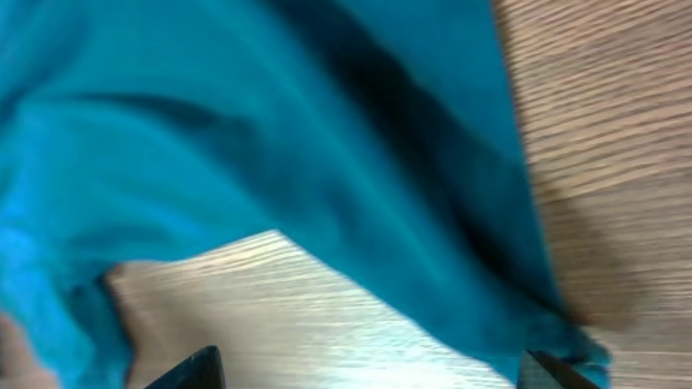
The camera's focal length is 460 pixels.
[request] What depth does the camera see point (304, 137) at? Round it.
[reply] Approx. 22 centimetres.
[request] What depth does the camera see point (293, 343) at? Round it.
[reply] Approx. 27 centimetres.
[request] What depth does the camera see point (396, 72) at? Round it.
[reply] Approx. 19 centimetres.
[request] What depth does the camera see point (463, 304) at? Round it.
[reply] Approx. 19 centimetres.
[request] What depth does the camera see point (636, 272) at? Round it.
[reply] Approx. 16 centimetres.
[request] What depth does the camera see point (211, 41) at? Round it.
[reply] Approx. 24 centimetres.
